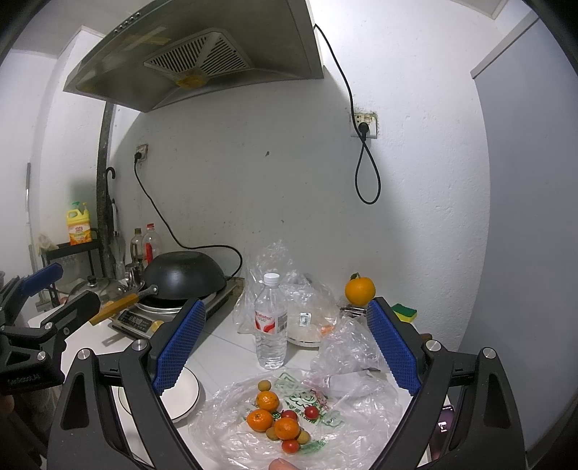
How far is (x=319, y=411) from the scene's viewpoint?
30.7 cm

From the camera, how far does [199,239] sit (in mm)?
850

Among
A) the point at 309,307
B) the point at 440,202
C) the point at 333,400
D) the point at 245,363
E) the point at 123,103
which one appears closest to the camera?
the point at 333,400

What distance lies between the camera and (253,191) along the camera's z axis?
765mm

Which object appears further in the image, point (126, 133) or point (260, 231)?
point (126, 133)

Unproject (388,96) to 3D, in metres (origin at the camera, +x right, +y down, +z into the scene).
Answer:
(0.352, -0.481, 0.596)

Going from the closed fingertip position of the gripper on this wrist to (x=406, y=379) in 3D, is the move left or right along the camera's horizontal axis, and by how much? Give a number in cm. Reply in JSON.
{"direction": "right", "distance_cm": 4.4}

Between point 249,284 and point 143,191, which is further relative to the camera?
point 143,191

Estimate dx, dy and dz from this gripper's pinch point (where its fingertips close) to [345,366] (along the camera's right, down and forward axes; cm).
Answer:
(10.8, 20.1, 21.9)

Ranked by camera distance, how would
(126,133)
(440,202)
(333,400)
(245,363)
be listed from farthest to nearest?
(126,133) > (440,202) > (245,363) > (333,400)

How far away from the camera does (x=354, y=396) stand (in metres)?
0.31

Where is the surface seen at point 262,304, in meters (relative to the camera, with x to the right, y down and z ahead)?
(-0.046, 0.135, 0.424)

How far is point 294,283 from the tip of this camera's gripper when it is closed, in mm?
457

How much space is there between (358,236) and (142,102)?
1.09 metres

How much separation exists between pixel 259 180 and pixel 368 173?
37.0cm

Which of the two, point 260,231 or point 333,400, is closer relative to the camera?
point 333,400

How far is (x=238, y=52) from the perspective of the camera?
53.9cm

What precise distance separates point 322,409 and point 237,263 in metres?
0.60

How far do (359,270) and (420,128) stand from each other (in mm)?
540

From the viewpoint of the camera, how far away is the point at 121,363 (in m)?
0.06

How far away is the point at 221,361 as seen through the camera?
1.494 ft

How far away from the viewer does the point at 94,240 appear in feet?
2.79

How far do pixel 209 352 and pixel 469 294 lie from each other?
0.90 meters

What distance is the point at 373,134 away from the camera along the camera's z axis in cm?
63.3

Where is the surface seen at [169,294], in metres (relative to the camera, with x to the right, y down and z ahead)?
(-0.331, 0.164, 0.557)

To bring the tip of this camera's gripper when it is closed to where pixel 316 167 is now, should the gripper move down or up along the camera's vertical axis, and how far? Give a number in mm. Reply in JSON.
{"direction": "up", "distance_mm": 262}

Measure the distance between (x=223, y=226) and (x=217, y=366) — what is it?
51.5 cm
